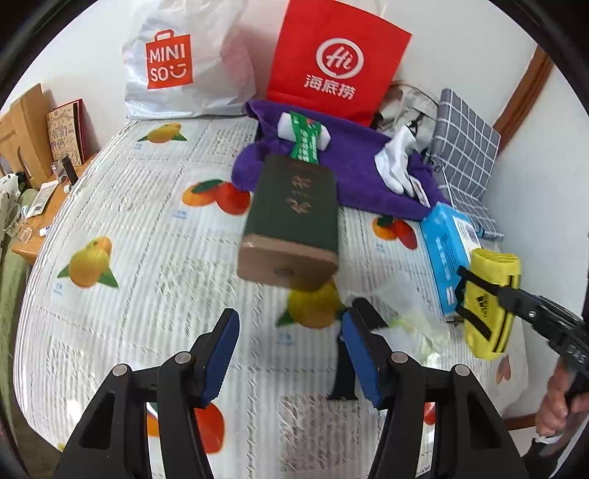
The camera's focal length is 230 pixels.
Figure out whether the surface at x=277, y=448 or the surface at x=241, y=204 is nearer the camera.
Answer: surface at x=277, y=448
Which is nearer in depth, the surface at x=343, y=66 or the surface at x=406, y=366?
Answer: surface at x=406, y=366
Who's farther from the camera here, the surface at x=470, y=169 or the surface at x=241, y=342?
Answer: surface at x=470, y=169
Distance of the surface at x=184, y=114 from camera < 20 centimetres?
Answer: nope
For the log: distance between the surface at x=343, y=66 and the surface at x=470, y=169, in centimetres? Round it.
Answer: 38
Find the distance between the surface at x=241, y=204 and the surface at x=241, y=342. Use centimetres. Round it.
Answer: 15
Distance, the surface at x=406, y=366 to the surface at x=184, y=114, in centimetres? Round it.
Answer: 44
